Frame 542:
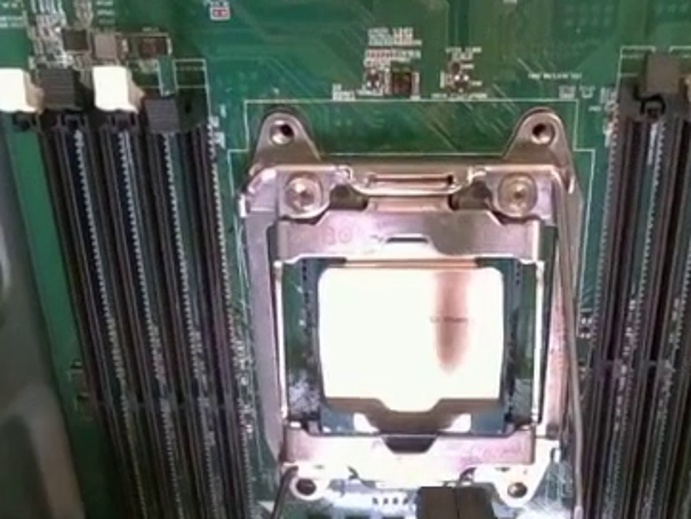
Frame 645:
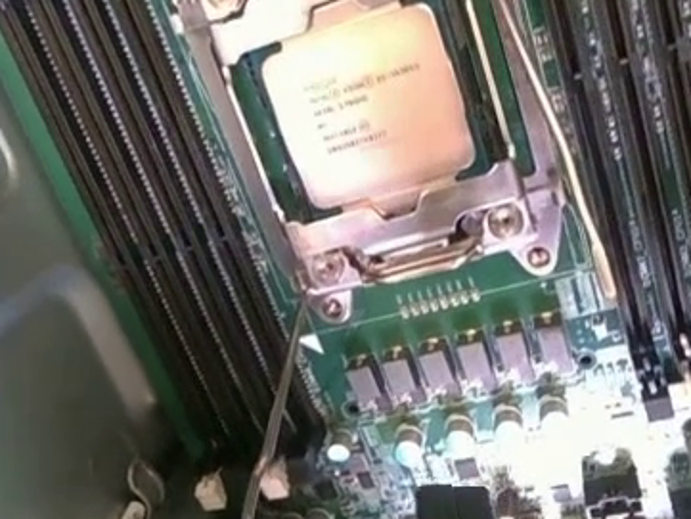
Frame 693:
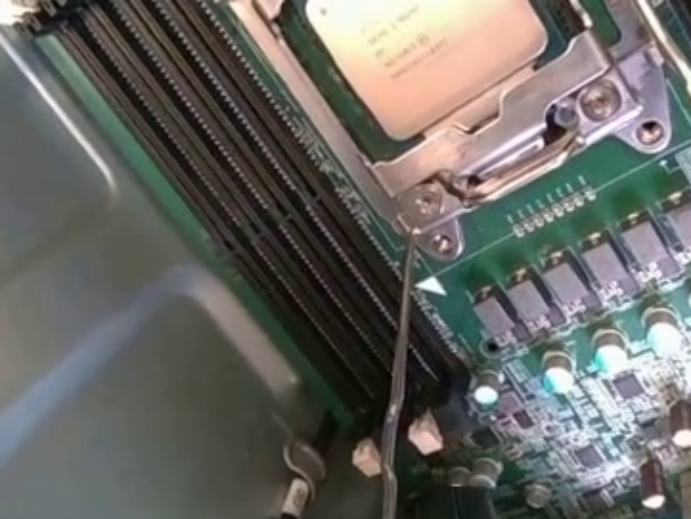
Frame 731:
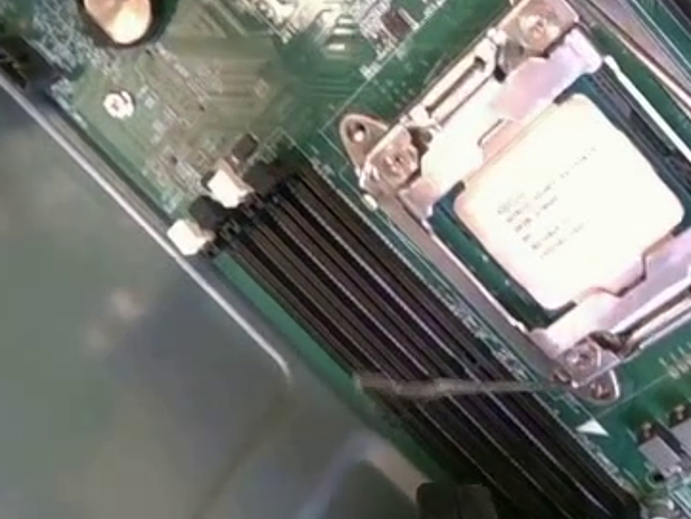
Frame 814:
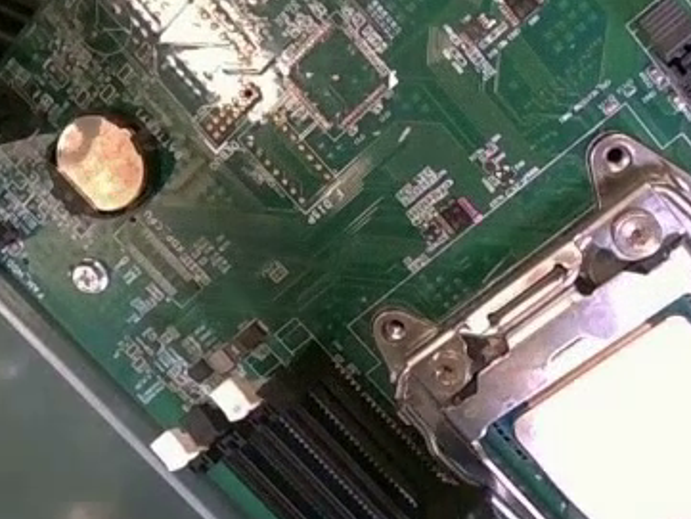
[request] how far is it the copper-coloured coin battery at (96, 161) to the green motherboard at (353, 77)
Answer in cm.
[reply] 5.6
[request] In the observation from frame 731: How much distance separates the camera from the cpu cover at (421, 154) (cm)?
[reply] 18.4
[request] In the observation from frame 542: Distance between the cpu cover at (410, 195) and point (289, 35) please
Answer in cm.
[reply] 4.2
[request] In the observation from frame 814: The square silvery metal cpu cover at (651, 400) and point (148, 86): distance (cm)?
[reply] 11.7
